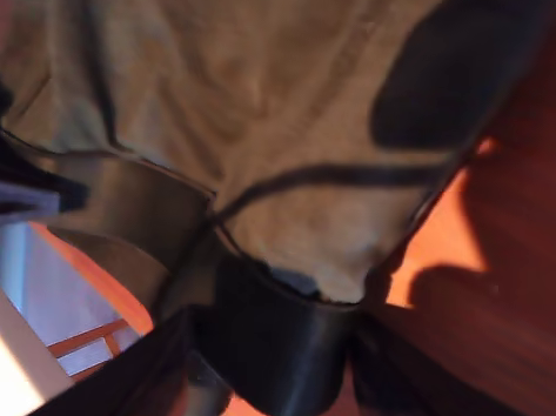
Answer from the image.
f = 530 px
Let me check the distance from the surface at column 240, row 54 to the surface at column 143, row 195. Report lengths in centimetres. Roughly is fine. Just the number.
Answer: 6
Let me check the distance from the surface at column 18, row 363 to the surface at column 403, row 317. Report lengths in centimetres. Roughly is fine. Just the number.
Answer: 27
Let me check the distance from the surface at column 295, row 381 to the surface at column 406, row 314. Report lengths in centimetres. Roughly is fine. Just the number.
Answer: 3
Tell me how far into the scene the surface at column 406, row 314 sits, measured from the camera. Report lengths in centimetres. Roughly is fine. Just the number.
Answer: 13
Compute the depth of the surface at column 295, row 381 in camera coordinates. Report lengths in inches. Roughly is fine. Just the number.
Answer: 5
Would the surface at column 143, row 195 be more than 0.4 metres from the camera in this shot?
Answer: no
